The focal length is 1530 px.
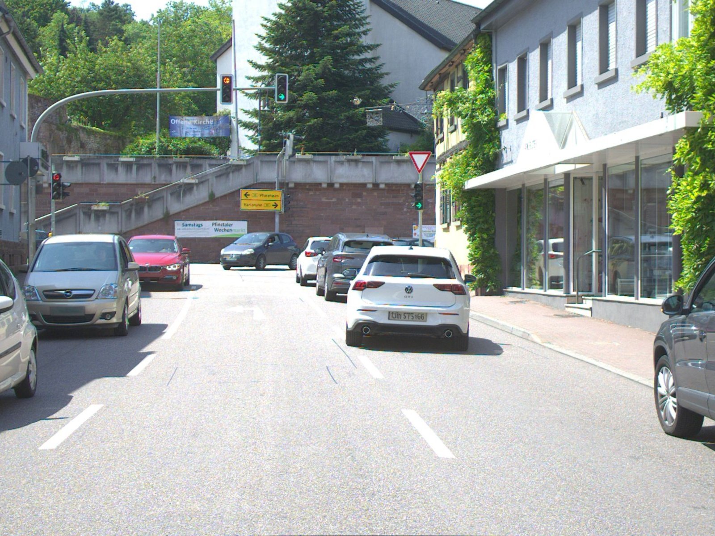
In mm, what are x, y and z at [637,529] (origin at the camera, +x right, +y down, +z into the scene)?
(1563, 1447, 8537)

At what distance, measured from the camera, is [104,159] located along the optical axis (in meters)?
76.4

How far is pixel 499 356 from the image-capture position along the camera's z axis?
20562 millimetres

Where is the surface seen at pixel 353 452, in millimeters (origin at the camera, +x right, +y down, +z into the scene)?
(-32, 1321, 11032)

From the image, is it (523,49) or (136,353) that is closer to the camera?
(136,353)

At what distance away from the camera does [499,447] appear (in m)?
11.6

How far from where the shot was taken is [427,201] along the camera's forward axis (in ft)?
247

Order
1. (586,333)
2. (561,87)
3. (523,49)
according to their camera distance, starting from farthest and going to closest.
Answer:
(523,49) > (561,87) > (586,333)

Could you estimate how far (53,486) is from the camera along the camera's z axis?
9489 millimetres

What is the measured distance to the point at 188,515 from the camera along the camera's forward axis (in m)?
8.30

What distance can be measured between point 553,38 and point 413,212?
42.7 meters

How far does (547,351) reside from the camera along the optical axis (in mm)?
21890

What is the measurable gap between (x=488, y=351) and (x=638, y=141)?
13.1 ft

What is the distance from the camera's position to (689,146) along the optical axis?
23595 mm

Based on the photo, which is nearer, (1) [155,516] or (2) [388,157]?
(1) [155,516]

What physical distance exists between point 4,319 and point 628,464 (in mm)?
5568

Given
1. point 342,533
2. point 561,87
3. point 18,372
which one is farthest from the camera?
point 561,87

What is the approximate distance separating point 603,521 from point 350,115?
71424 mm

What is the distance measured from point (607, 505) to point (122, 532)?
3012 mm

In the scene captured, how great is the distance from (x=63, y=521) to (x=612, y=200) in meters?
23.2

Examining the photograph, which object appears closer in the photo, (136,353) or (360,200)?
(136,353)

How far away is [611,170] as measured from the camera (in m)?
29.9

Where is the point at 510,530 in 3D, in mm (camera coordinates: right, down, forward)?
(830, 1414, 8306)
